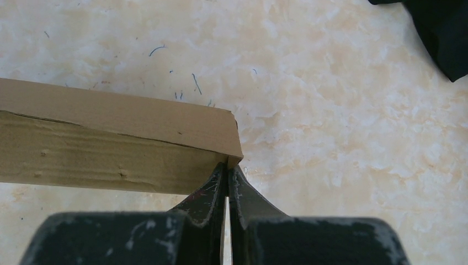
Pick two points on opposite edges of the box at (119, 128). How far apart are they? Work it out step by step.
Real size ≈ 5.8 cm
Edges: (116, 189), (122, 94)
Size in pixels = √((122 − 116)² + (189 − 94)²) = 95 px
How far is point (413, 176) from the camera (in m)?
0.29
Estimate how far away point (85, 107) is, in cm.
12.9
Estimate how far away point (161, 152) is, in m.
0.14
